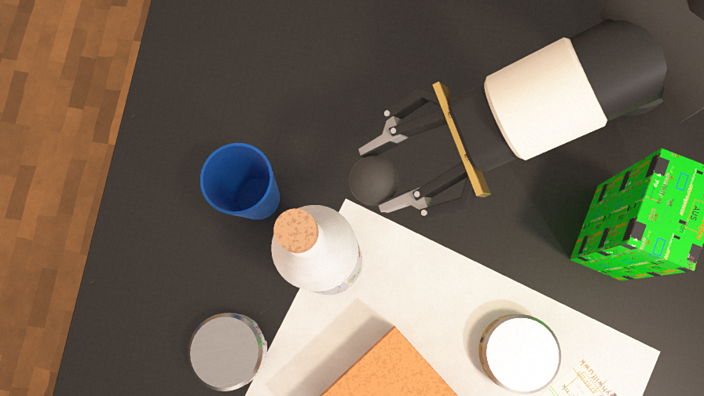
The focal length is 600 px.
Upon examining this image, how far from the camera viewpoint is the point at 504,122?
1.319ft

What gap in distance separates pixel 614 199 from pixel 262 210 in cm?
37.3

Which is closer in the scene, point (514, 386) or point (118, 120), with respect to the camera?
point (514, 386)

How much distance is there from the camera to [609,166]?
2.369 feet

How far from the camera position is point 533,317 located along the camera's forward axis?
0.665 metres

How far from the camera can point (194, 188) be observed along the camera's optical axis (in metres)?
0.744

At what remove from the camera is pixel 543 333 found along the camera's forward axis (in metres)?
0.656

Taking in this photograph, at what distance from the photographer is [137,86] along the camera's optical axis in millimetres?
773

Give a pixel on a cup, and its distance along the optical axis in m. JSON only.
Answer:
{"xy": [240, 181], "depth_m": 0.724}

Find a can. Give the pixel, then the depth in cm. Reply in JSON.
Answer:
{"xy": [520, 353], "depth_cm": 65.3}

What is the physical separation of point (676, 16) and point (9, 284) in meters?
1.738

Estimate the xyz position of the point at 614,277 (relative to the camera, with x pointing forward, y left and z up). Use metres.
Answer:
(0.696, -0.303, -0.092)

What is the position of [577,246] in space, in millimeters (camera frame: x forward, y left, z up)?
(693, -260, -56)

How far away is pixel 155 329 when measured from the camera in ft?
2.343

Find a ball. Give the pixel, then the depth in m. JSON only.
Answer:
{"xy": [373, 180], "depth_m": 0.461}

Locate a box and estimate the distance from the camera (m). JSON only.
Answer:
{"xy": [646, 220], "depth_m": 0.540}

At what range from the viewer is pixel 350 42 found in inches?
30.27

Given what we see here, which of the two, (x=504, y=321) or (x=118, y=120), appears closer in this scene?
(x=504, y=321)

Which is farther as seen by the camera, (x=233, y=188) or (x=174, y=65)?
(x=174, y=65)

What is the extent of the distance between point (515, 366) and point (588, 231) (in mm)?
171

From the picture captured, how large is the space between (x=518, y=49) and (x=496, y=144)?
0.385 meters
